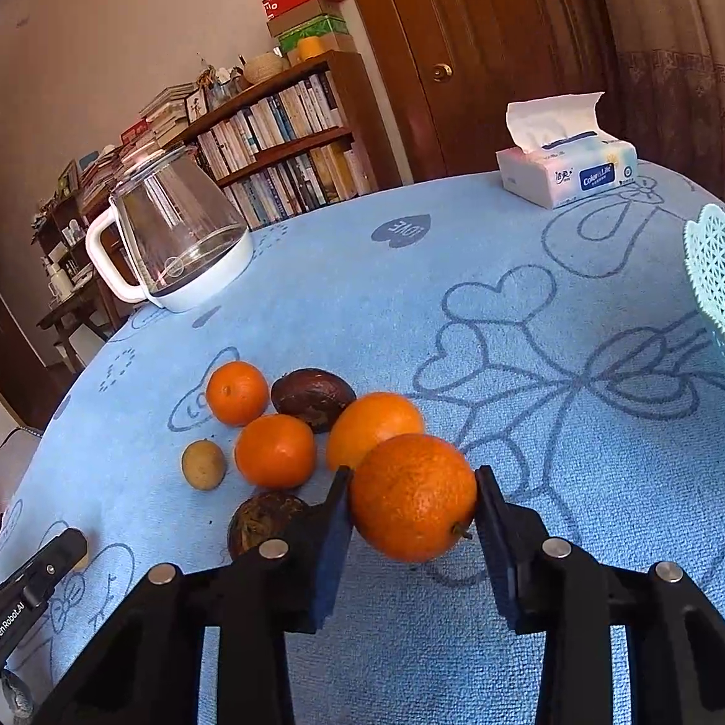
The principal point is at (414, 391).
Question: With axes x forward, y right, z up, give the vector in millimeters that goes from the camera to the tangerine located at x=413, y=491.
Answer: 99, 1, -29

